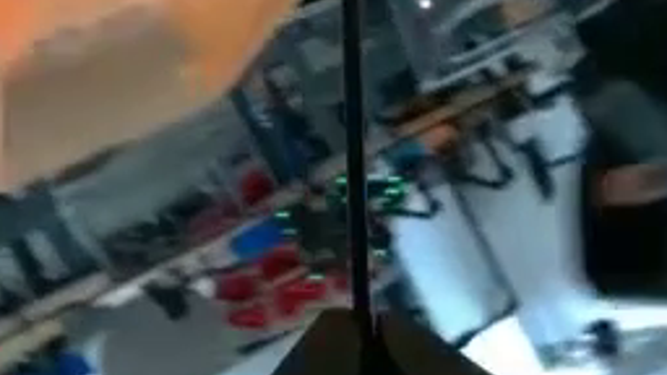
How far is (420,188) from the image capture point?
13.684ft

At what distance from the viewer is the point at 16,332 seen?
8.985ft

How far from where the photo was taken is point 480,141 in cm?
422.0

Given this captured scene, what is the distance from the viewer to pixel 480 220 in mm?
4242

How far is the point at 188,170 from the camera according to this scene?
516.5 centimetres

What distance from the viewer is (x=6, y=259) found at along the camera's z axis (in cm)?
296.5

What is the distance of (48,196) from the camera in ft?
9.681

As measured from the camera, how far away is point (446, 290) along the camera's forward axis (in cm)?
428.0

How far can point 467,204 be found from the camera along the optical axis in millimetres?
4230
